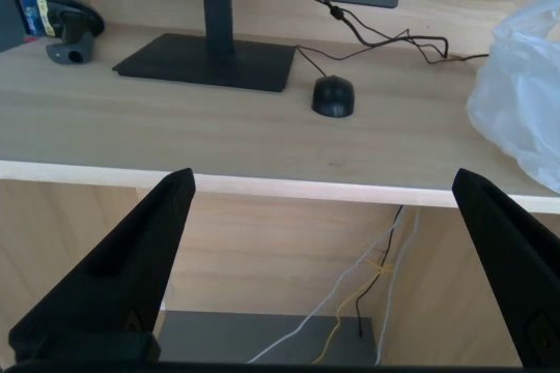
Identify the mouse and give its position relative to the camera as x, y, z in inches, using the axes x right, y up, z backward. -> (1.5, 4.4, -15.3)
